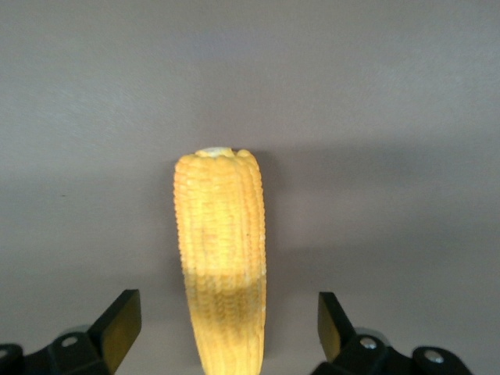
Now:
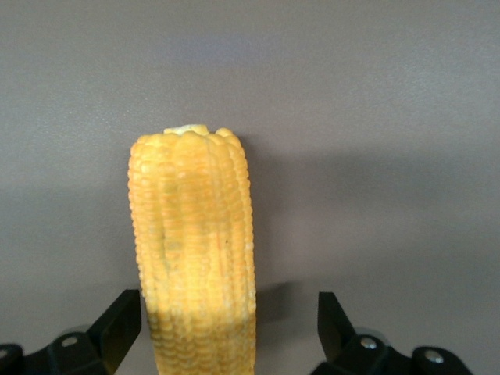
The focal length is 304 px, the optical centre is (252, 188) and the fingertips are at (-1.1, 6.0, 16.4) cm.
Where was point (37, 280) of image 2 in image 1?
[92, 262]
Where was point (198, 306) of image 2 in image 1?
[226, 280]
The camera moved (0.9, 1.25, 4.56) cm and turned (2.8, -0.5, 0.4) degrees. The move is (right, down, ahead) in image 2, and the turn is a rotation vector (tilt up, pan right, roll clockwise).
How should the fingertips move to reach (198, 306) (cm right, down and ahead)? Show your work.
In image 1: (226, 280)
Lens distortion: small
Without the rotation = (226, 280) rotated by (-2.8, 0.5, -0.4) degrees = (229, 297)
Parallax in x = 229 - 198 = 31 px
Pixels from centre = 229 - 252 = -23 px
Depth = (focal length * move right - pixels from centre * move ahead) / parallax = (304 * 0.9 - (-23) * 4.56) / 31 = (273.6 - (-104.88)) / 31 = 378.48 / 31 = 12.2 cm
Right of the camera = (x - centre x) * depth / focal length = (198 - 252) * 12.2 / 304 = -2.2 cm
Down from the camera = (y - centre y) * depth / focal length = (306 - 188) * 12.2 / 304 = 4.7 cm
From the fingertips = (right, down, depth) - fingertips = (-2.2, 4.7, 12.2) - (-1.1, 6.0, 16.4) = (-1.1, -1.3, -4.2) cm
Is that point where the fingertips would close? maybe
